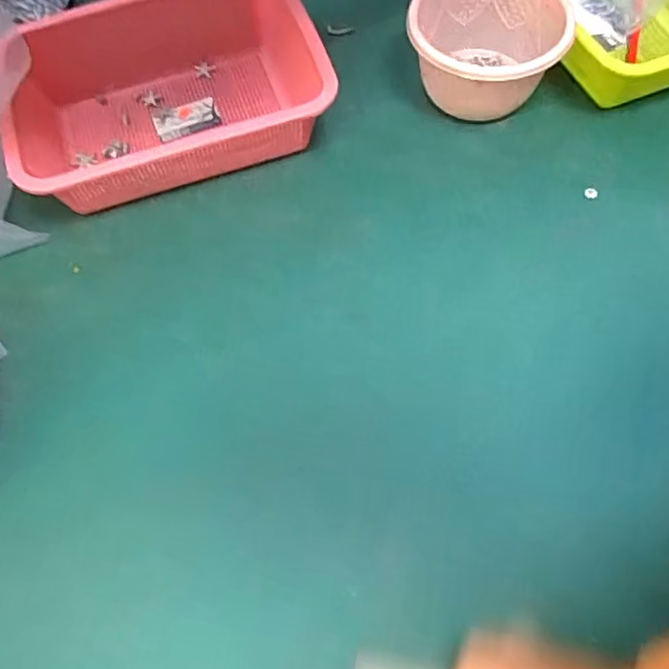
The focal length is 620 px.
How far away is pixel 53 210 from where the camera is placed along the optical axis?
0.608m

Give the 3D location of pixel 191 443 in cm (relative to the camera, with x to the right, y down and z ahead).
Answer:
(-11.6, 8.9, 49.8)

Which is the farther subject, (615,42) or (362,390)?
(615,42)

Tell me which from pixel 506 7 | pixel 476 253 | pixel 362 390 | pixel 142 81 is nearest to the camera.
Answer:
pixel 362 390

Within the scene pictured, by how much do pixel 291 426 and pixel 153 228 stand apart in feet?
0.796

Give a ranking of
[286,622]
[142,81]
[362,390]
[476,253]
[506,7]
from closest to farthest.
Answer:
1. [286,622]
2. [362,390]
3. [476,253]
4. [506,7]
5. [142,81]

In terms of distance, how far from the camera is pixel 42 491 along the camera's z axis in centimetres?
47.7

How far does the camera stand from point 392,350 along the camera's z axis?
0.530m

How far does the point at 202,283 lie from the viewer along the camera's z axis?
561mm

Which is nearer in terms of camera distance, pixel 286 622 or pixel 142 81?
pixel 286 622

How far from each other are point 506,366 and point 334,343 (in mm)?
147

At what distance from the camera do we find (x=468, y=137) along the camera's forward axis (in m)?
0.632

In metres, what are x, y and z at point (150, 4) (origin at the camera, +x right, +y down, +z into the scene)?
(-0.198, -0.354, 0.655)

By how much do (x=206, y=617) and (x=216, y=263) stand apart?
30.1 centimetres

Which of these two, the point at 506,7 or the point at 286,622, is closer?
the point at 286,622

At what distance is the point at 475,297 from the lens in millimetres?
551

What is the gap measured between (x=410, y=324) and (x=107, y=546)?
30.4 centimetres

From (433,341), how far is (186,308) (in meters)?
0.221

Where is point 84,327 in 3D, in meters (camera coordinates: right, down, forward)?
(-0.226, -0.006, 0.548)

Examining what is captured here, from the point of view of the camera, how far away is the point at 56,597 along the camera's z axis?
445 millimetres

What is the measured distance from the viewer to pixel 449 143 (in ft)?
2.074

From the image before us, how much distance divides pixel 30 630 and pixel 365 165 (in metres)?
0.501

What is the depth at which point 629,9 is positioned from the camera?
0.699m
